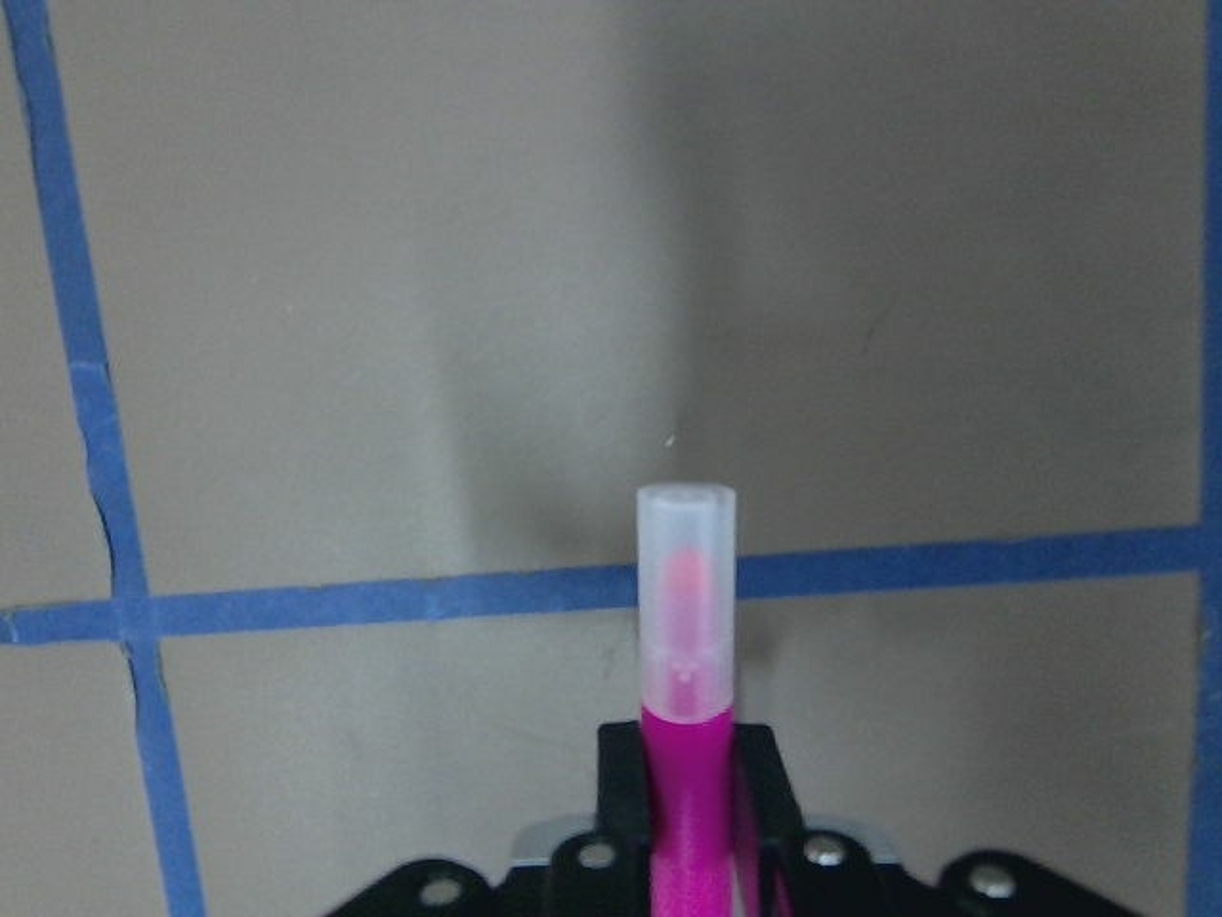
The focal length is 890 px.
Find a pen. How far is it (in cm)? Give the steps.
Pixel: (684, 520)
Edge pixels: (642, 700), (732, 700)
Apparent span = 732 - 642 = 90 px
Real span ≈ 1.5 cm
Distance = focal length × real span / apparent span = 890 × 1.5 / 90 = 14.8 cm
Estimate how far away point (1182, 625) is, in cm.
19.1
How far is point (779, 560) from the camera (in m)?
0.195
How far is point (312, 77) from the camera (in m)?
0.183
